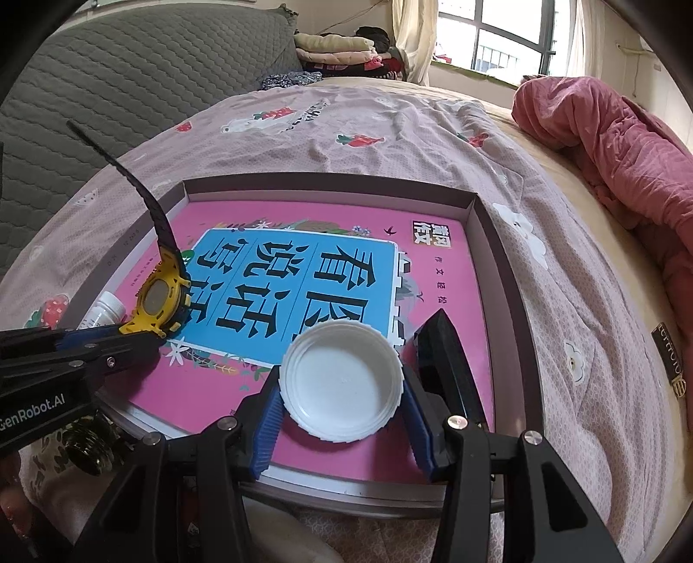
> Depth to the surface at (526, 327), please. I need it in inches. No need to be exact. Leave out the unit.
4
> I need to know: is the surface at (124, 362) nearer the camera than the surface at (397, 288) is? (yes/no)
yes
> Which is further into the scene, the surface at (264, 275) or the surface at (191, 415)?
surface at (264, 275)
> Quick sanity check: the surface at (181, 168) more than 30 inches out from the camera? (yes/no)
no
